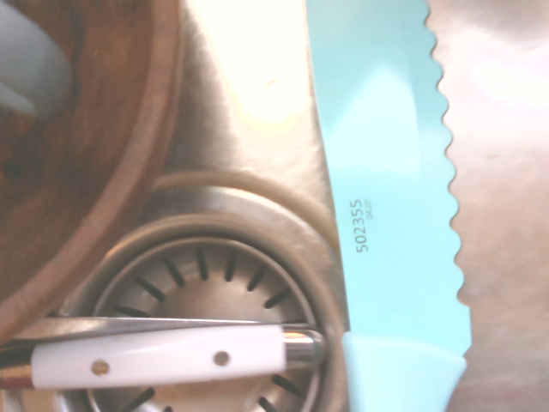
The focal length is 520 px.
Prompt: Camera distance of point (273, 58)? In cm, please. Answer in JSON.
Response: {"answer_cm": 18.5}

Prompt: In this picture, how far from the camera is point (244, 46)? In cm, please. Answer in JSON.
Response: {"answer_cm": 18.6}

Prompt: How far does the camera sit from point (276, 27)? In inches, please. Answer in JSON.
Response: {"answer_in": 7.3}

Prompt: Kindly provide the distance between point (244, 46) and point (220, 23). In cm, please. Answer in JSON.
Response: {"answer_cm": 1.2}

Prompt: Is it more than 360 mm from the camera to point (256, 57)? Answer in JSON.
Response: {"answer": false}

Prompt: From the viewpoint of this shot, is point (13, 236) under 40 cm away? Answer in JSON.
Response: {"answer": true}

